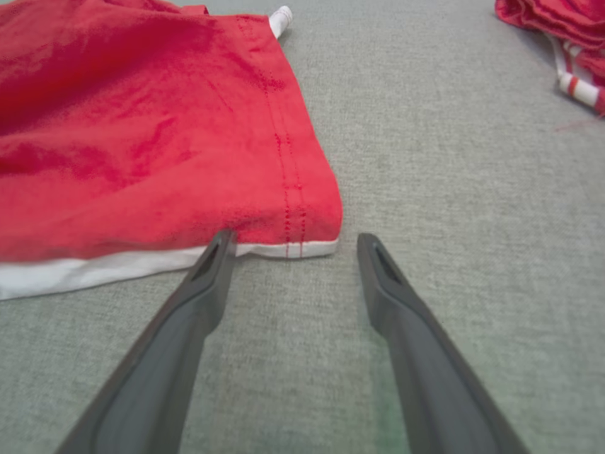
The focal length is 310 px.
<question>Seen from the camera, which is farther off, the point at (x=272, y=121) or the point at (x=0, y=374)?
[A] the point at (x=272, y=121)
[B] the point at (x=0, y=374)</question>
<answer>[A]</answer>
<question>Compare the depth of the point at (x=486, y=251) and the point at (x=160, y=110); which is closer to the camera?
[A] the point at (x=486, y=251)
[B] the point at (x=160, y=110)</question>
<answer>[A]</answer>
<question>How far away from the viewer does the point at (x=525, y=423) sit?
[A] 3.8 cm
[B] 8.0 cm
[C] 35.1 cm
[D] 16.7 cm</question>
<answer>[B]</answer>
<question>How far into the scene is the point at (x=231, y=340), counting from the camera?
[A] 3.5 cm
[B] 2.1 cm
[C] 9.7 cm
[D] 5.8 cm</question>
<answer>[C]</answer>
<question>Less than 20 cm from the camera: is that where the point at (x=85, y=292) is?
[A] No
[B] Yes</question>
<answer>[B]</answer>
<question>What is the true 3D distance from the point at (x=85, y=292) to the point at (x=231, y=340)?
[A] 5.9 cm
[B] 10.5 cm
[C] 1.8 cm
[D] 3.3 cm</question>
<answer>[A]</answer>
